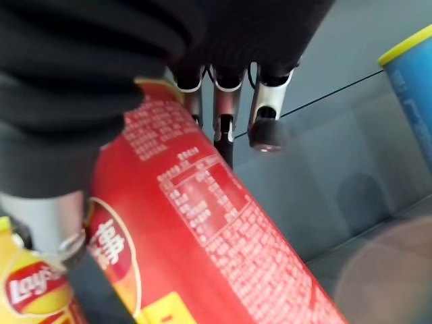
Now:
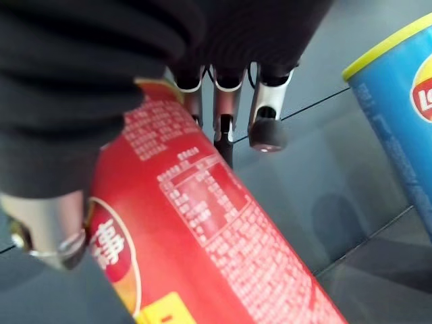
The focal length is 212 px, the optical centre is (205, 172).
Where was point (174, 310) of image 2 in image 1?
moved
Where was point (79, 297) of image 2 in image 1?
hidden
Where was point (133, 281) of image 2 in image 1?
moved
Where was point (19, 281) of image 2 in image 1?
hidden
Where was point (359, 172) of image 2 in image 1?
[389, 154]
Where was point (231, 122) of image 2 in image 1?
on the gripper
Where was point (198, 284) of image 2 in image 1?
moved
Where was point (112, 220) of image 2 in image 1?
moved
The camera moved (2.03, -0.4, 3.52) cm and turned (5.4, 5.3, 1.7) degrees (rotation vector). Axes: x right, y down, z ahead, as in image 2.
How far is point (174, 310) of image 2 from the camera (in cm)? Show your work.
Match in image 1: it moved, so can't triangulate
Depth ≈ 7.3 cm
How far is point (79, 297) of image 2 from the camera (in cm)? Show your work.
Match in image 1: hidden, so can't triangulate
Depth ≈ 25.7 cm
